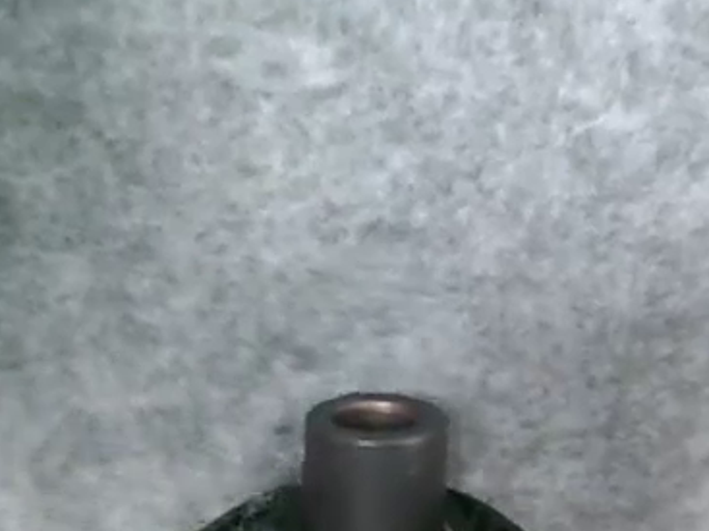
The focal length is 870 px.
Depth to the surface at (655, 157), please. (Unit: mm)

116mm

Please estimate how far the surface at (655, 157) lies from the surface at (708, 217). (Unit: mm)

12mm

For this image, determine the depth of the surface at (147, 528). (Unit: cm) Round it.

12cm

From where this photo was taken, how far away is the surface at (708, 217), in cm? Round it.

12cm

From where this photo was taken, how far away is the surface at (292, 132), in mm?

107mm

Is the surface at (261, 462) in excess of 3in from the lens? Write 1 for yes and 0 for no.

1

